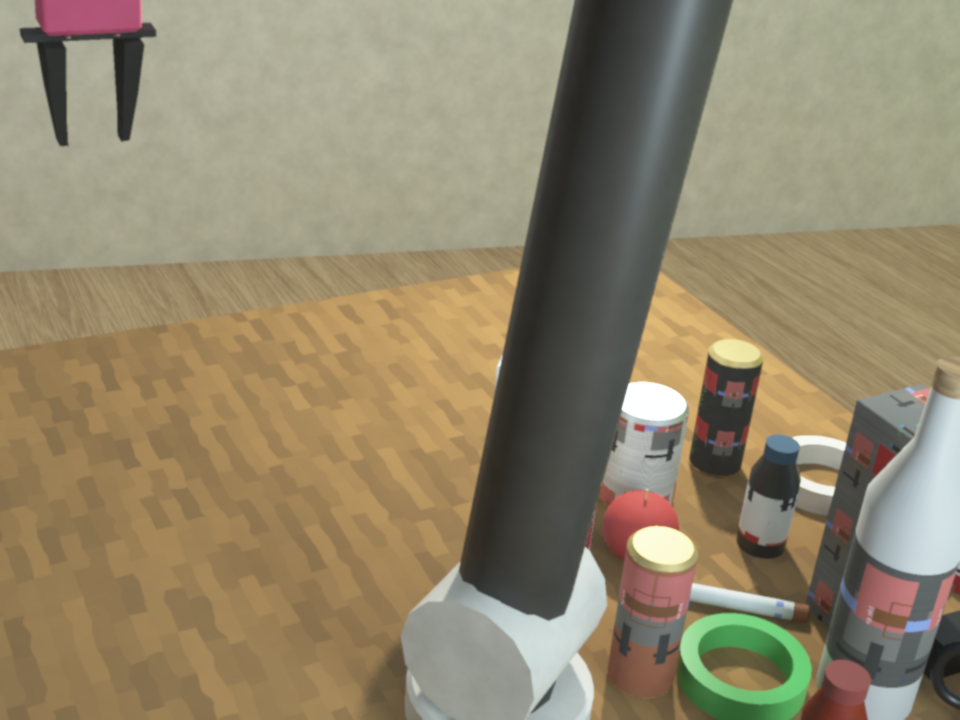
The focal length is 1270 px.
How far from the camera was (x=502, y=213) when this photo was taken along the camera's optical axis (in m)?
3.77

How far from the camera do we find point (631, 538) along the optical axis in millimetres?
959

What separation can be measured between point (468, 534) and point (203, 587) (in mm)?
307

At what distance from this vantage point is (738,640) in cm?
105.4

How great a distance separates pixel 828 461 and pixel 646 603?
0.43 metres

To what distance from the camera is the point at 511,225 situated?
149.44 inches

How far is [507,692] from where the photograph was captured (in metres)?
0.88

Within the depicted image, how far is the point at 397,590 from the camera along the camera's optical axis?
1091 mm

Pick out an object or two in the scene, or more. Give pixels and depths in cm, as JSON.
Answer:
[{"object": "marker", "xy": [749, 603], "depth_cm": 108.9}, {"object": "bottle", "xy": [903, 558], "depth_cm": 91.4}]

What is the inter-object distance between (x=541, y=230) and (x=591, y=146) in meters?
0.07

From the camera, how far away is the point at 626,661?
98.3cm

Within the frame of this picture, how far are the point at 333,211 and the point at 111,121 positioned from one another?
2.141 feet

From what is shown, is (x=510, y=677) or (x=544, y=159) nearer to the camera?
(x=544, y=159)

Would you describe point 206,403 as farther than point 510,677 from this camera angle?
Yes

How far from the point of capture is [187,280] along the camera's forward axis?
11.434 feet

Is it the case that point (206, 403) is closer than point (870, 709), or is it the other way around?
point (870, 709)

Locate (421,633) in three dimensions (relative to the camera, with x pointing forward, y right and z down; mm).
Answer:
(895, -41, 193)

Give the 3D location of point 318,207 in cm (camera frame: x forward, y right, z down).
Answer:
(360.3, -45.8, -43.2)
